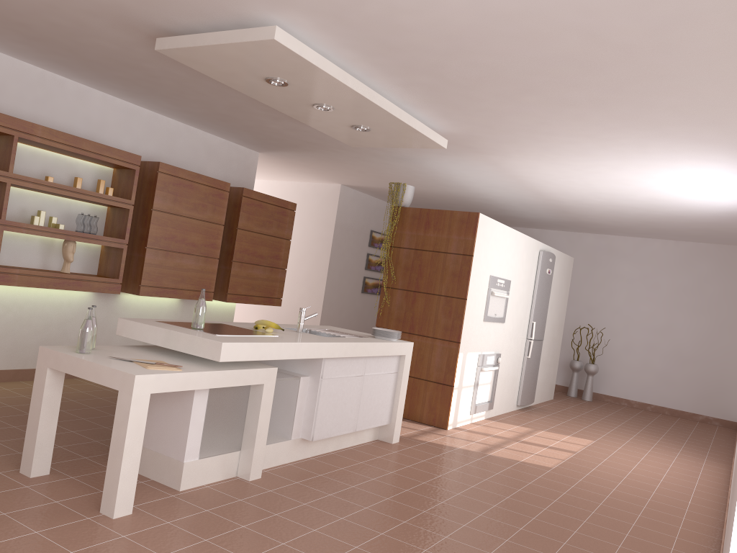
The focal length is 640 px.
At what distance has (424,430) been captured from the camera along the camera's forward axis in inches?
222

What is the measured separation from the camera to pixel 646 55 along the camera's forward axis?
310 centimetres

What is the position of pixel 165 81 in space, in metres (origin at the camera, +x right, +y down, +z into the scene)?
(-1.54, -1.48, 4.87)

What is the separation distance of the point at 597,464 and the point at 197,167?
4683 mm

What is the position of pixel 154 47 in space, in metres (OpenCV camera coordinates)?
(-1.38, -1.47, 4.10)

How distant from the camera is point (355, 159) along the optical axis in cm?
681

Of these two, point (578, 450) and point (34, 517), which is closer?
point (34, 517)

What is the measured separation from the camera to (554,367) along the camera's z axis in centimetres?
878

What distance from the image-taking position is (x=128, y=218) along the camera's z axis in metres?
5.45

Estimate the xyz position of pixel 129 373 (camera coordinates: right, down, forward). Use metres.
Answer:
(-1.07, 0.43, 2.86)

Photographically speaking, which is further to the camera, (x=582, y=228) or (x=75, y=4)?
(x=582, y=228)

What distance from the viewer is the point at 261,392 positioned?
3616mm

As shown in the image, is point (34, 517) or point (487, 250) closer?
point (34, 517)

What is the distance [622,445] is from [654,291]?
374 centimetres

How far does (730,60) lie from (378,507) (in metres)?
2.86

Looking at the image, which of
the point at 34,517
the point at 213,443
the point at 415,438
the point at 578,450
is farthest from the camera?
the point at 578,450

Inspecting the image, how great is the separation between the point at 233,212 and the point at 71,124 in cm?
181

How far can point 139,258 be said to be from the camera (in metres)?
5.68

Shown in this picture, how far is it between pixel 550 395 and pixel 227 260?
15.9 ft

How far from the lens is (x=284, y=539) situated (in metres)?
2.89

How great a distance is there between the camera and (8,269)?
182 inches

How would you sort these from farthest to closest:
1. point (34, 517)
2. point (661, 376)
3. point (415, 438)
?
point (661, 376) → point (415, 438) → point (34, 517)

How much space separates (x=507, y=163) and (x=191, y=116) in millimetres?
2963
